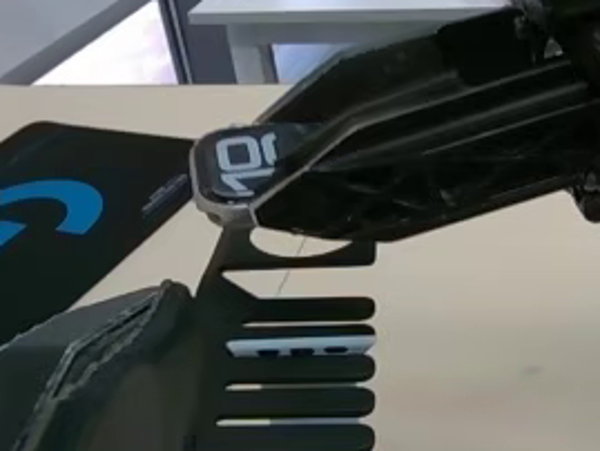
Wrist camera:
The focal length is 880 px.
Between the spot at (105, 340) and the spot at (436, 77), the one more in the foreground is the spot at (105, 340).
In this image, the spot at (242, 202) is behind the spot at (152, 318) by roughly 8.2 centimetres.
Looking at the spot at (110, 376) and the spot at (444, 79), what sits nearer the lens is the spot at (110, 376).
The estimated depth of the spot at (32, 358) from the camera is 7.6 centimetres.
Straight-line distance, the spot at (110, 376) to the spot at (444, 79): 13.0 centimetres.
